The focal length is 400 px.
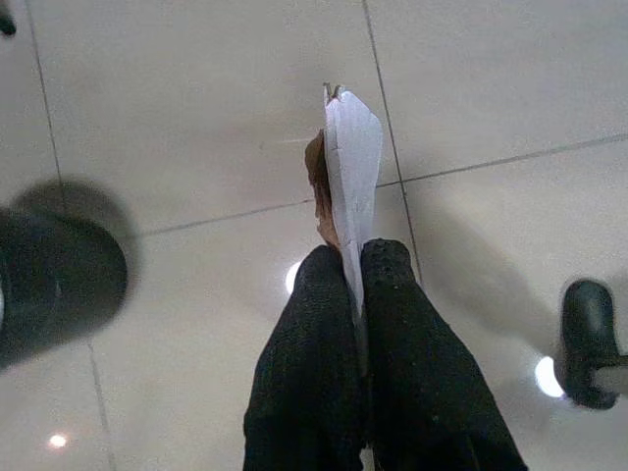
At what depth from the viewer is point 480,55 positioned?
61.2cm

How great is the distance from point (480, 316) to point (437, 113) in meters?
0.324

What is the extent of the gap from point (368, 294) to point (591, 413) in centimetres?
72.1

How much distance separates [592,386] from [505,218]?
0.931ft

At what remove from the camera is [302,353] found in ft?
0.210

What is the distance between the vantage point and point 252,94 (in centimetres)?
64.7

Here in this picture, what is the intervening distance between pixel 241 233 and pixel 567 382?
1.837 ft

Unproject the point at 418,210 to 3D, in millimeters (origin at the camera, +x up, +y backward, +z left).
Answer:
(40, -627, -161)

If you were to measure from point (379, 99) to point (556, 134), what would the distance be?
0.905 ft

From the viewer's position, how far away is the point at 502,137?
612mm

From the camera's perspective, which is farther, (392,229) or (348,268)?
(392,229)

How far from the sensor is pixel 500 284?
61.6 cm

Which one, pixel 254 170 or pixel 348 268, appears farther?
pixel 254 170

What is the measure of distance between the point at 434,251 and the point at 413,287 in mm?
580

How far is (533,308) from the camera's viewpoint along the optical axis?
611mm

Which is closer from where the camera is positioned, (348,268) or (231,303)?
(348,268)

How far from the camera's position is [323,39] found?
24.90 inches

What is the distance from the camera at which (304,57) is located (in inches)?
25.05

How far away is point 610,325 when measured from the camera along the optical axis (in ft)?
1.967

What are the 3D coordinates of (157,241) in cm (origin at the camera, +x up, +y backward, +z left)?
(-1.0, -66.3, 26.4)

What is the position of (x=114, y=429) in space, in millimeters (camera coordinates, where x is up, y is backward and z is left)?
(-331, -679, 345)
